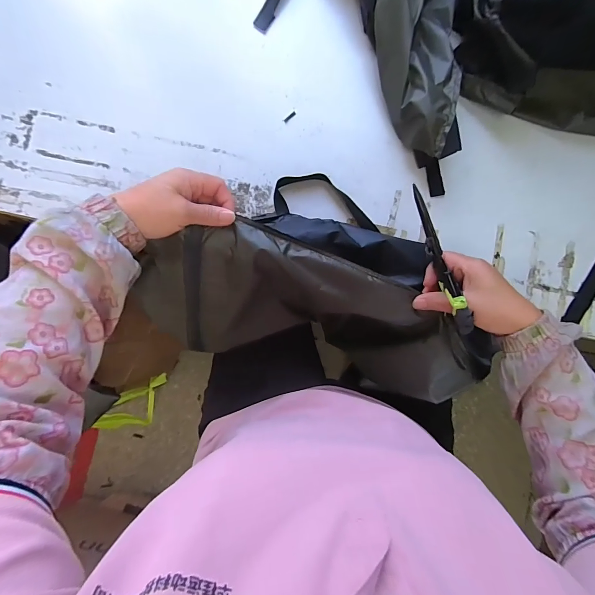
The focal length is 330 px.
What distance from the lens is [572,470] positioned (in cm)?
29.4

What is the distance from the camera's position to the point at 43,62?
1.559 feet

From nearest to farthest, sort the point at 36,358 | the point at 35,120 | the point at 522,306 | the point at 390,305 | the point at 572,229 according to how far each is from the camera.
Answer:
the point at 36,358
the point at 522,306
the point at 390,305
the point at 572,229
the point at 35,120

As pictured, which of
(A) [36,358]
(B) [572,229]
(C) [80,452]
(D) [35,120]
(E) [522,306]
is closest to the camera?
(A) [36,358]

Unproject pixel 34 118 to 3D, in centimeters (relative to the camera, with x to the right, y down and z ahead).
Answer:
(-35.2, -24.3, 47.6)

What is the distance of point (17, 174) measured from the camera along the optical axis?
47.5 centimetres

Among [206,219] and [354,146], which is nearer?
[206,219]

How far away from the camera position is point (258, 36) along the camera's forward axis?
467 millimetres

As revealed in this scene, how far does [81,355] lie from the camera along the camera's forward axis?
11.90 inches

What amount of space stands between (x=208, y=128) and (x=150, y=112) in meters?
0.079

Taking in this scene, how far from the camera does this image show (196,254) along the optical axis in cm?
38.6

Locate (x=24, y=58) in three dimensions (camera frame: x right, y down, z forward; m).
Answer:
(-0.365, -0.325, 0.475)

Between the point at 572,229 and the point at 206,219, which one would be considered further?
the point at 572,229

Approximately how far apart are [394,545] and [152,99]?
565 millimetres

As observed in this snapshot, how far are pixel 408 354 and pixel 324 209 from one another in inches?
8.90

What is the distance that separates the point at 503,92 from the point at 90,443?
4.761 feet

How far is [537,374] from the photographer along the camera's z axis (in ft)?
1.025

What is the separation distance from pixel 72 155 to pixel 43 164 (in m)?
0.040

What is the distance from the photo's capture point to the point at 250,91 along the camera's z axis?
468 mm

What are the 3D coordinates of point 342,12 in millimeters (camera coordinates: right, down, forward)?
(66, -402, 459)

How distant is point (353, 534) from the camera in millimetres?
215

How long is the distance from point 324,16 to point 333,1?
2.9 centimetres

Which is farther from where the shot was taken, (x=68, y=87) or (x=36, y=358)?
(x=68, y=87)
